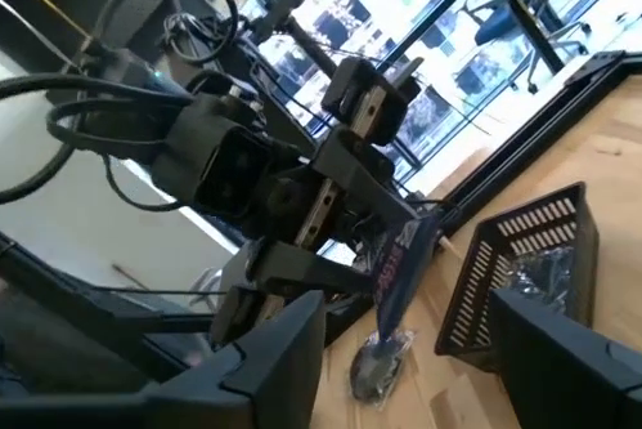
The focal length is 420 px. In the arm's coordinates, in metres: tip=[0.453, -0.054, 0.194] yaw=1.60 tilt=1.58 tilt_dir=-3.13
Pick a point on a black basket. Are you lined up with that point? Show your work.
Black basket: pixel (547, 224)
Going straight down, the gripper lands: below the picture
Offset right in the picture ~ 0.062 m
Offset up in the picture ~ 0.263 m
Picture right, in the arm's axes = (cos(yaw), sin(yaw)) = (cos(1.60), sin(1.60)) = (-0.029, 1.000)
Picture up, in the arm's axes = (-sin(yaw), cos(yaw)) = (-1.000, -0.029)
Move = offset right * picture right + offset up * picture up = 0.062 * (-0.029, 1.000) + 0.263 * (-1.000, -0.029) = (-0.265, 0.054) m
New position = tip + move = (0.453, -0.054) + (-0.265, 0.054) = (0.188, 0.000) m
Distance to move = sqrt((-0.265)**2 + 0.054**2) = 0.270 m
Lined up (within 0.02 m)? 0.270 >= 0.02, so no
